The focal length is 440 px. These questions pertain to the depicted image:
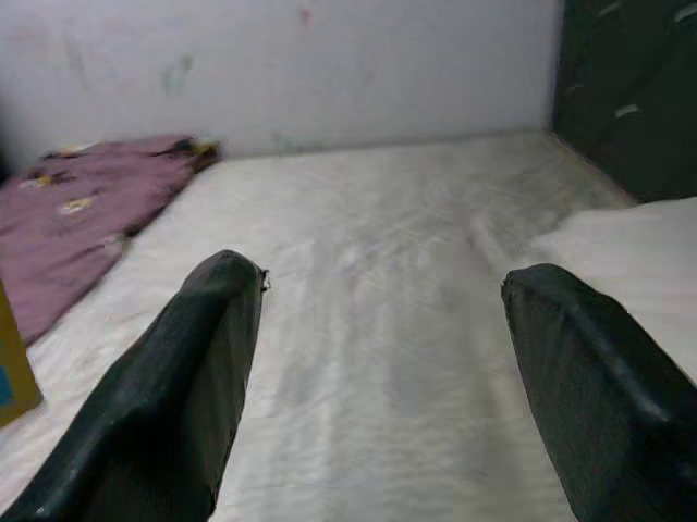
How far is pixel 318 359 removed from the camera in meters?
0.625

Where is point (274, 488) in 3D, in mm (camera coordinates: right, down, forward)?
(-82, 250, 469)

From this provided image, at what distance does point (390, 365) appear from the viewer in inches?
23.70

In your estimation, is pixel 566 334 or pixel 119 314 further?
pixel 119 314

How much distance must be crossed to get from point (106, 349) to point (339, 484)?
17.80 inches

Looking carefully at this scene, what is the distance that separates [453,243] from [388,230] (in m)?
0.141

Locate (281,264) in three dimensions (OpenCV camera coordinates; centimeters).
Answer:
(-13.5, 1.8, 84.8)

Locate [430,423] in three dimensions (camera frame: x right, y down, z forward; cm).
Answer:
(9.3, 19.9, 51.9)

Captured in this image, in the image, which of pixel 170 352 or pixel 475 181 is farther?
pixel 475 181

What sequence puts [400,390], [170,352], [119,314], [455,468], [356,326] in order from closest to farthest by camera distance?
[170,352] → [455,468] → [400,390] → [356,326] → [119,314]

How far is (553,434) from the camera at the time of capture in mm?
80

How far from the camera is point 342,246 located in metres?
0.882

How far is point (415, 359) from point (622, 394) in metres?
0.563

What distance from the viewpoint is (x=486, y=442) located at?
1.619 ft

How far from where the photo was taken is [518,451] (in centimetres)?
48.0

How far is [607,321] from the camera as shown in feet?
0.228

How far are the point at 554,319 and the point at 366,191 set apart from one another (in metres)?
1.034

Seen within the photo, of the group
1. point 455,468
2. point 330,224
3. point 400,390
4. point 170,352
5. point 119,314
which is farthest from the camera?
point 330,224

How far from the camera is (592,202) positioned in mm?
917

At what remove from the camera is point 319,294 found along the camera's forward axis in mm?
757

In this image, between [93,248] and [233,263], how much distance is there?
100.7 cm

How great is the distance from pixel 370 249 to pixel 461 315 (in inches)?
9.81

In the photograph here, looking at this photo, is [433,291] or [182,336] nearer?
[182,336]
